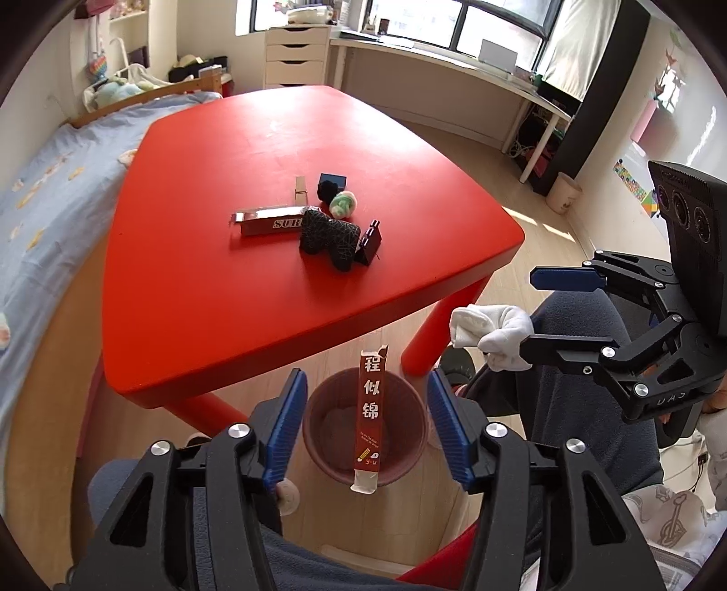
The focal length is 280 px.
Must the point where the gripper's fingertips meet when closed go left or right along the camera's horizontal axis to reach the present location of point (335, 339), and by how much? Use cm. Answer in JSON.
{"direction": "left", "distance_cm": 2.7}

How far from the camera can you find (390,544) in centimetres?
46.8

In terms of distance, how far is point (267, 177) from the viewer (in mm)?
317

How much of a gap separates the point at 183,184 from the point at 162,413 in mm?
566

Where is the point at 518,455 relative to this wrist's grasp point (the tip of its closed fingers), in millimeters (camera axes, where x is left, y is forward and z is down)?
(-43, -69, 7)

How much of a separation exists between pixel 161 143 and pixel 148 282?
0.39m

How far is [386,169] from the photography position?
364 millimetres

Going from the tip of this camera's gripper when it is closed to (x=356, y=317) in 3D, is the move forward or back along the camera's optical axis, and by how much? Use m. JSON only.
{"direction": "forward", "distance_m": 0.102}

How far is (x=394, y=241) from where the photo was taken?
28.1 centimetres

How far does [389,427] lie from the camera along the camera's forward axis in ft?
1.92

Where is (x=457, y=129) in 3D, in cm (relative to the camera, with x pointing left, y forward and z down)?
(-68.4, 172.1, -134.8)

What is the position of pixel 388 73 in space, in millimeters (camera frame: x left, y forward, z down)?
(-149, 1428, -1617)

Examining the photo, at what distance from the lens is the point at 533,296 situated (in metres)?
0.96

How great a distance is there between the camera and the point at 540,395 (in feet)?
0.88

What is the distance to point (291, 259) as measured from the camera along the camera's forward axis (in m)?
0.25

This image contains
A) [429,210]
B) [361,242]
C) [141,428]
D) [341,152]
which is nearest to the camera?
[361,242]

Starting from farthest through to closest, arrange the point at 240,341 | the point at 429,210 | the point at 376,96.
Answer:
the point at 376,96 > the point at 429,210 > the point at 240,341

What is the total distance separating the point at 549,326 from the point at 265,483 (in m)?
0.33

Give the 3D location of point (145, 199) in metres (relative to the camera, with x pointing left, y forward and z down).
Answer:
(0.302, 0.271, -0.148)

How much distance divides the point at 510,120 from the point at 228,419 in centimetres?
237.7

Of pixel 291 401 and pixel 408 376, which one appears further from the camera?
pixel 408 376

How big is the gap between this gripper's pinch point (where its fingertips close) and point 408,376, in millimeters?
603

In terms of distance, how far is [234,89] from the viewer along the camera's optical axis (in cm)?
148.3

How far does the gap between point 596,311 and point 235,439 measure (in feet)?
1.06

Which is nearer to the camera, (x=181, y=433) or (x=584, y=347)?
(x=584, y=347)

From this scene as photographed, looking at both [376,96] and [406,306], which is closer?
[406,306]

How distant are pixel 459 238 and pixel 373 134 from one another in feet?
0.92
